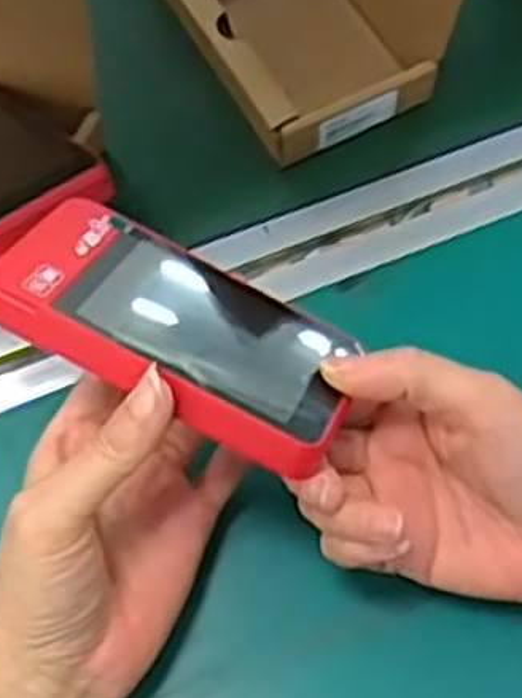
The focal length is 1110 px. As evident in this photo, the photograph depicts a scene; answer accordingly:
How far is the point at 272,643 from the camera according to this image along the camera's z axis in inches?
15.66

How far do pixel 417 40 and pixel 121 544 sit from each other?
27.0 cm

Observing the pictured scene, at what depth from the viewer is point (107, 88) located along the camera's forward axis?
51.77 inches

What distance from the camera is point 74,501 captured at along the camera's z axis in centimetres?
33.8

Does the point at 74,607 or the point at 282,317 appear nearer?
the point at 74,607

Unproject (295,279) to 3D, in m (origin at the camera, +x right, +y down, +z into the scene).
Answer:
(0.015, -0.029, 0.476)

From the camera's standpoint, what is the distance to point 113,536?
0.386 metres

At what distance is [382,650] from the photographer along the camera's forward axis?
39.5 cm

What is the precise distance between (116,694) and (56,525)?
6.8 centimetres

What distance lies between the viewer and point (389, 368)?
35.5 centimetres

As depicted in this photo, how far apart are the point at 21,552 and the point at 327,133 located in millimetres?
244

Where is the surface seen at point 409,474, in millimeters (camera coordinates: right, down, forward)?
(52, 43, 383)

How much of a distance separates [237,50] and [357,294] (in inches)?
4.91

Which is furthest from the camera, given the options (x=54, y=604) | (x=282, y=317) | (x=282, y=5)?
(x=282, y=5)

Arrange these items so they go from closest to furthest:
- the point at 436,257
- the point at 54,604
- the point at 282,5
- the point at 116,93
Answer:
the point at 54,604 < the point at 436,257 < the point at 282,5 < the point at 116,93

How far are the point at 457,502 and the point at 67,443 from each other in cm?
13.6

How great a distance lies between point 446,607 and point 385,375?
9.8 cm

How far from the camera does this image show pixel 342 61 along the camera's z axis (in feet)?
1.757

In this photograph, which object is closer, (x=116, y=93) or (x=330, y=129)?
(x=330, y=129)

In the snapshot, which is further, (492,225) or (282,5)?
(282,5)

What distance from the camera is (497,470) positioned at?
0.355 m

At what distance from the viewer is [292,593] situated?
40.4cm

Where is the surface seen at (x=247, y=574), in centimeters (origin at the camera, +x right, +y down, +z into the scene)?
(-0.5, 8.3, 40.7)
